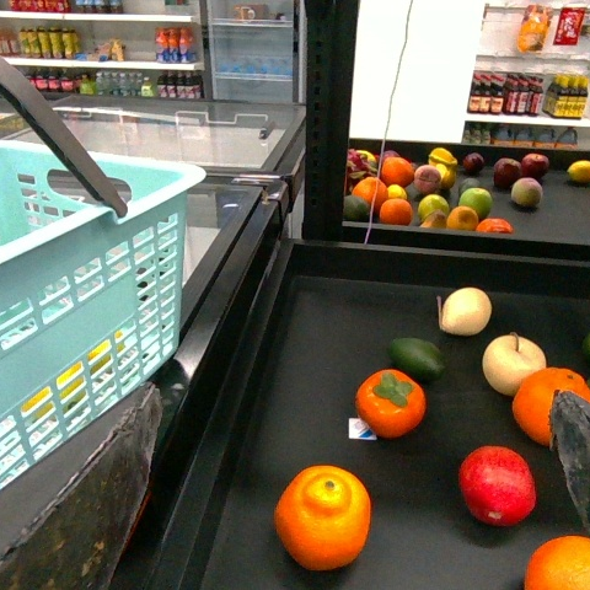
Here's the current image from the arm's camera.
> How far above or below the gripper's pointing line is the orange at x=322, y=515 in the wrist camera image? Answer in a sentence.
Aligning the fingers with the orange at x=322, y=515, as seen in the wrist camera, takes a vertical move of 0.329 m down.
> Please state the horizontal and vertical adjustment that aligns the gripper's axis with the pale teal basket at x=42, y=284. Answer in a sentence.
The in-plane displacement from the gripper axis to the pale teal basket at x=42, y=284 amounts to 0.170 m to the left and 0.069 m down.
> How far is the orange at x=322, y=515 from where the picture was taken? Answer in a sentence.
Seen from the camera, the orange at x=322, y=515 lies at a depth of 0.452 m.
